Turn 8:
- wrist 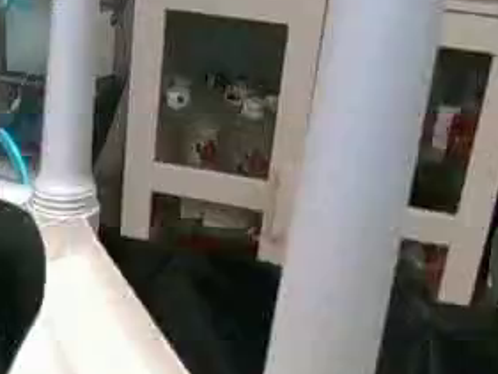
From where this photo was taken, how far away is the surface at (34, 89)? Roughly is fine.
71 inches
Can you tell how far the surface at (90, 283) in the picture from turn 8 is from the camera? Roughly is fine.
16 inches
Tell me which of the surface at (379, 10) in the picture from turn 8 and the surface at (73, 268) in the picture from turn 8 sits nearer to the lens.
the surface at (379, 10) in the picture from turn 8
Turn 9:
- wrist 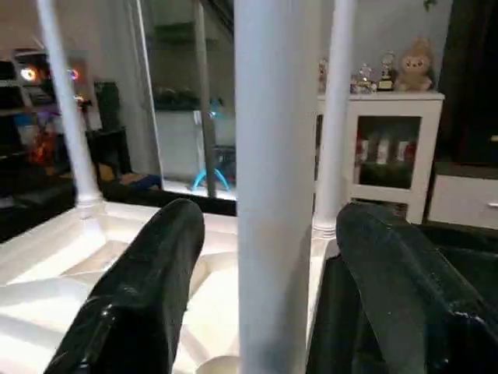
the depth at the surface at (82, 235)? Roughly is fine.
20 inches
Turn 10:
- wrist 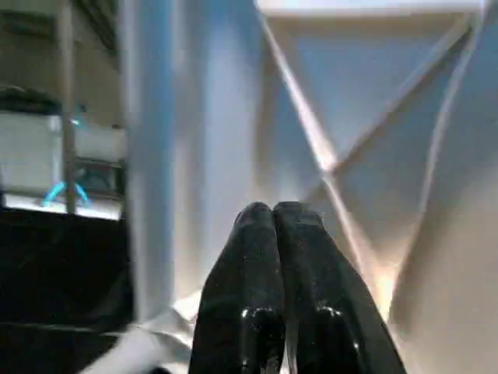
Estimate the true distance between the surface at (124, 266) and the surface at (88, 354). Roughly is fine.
7 inches
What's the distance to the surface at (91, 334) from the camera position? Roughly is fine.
14 inches
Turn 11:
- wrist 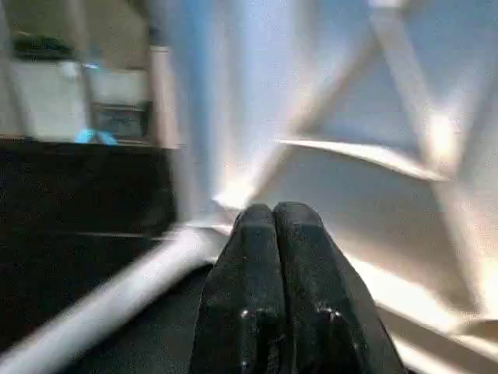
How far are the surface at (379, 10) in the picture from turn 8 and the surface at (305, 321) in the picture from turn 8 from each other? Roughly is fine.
3 inches
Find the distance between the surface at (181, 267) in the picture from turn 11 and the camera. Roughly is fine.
13 inches
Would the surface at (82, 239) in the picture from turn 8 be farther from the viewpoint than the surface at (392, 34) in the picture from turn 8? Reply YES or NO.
YES
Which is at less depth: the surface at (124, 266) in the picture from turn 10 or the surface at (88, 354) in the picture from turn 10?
the surface at (88, 354) in the picture from turn 10
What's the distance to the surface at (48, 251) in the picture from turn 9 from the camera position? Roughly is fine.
18 inches
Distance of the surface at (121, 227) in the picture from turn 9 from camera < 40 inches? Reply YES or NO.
YES
